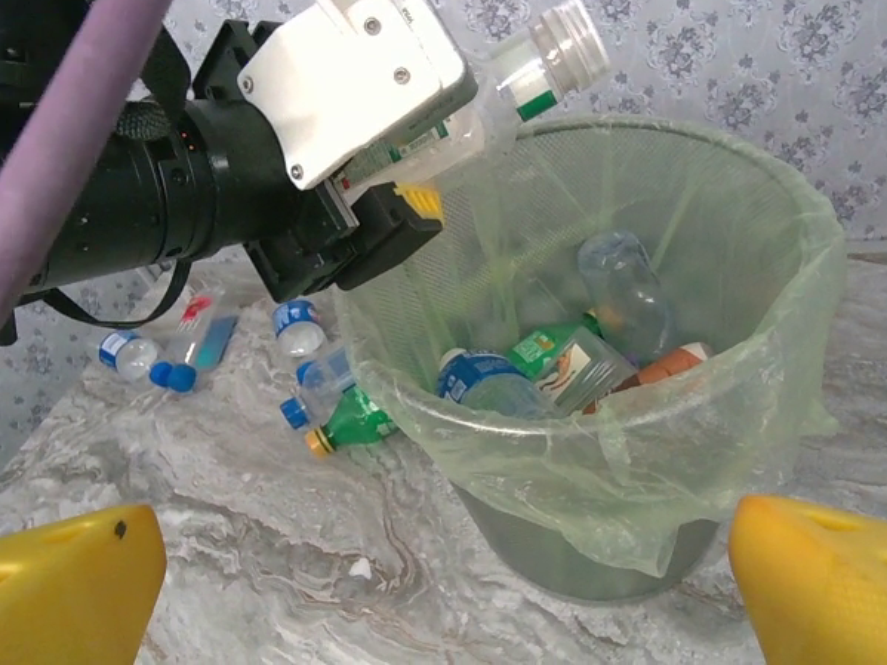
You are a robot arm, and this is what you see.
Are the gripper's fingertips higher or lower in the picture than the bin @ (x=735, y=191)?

In the picture, the gripper's fingertips appear lower than the bin @ (x=735, y=191).

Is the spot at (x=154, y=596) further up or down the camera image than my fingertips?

In the camera image, the spot at (x=154, y=596) appears further down.

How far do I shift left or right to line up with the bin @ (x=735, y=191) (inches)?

My estimate is 7.0 inches right.

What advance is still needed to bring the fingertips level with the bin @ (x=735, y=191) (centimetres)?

27.6 centimetres ahead.

